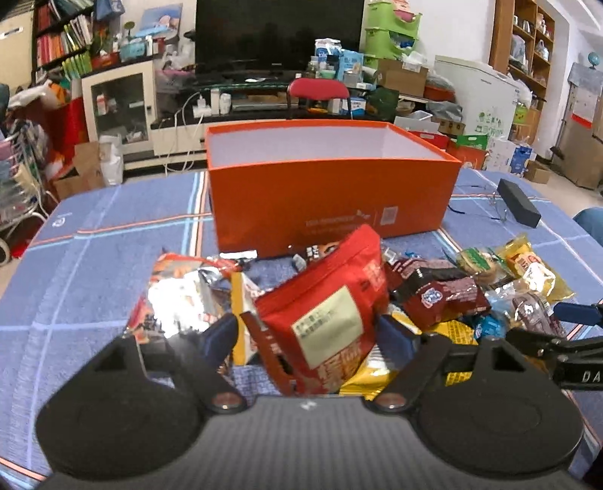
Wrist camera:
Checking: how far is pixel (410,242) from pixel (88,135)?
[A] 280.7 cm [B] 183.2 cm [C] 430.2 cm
B
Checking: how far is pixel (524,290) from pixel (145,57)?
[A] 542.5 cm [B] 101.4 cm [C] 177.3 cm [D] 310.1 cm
C
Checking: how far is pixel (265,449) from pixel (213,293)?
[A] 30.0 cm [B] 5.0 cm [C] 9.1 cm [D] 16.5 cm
D
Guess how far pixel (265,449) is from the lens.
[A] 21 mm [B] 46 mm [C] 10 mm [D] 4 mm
B
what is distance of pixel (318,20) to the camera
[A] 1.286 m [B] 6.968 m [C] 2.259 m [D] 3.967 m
A
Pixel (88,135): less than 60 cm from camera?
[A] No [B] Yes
A
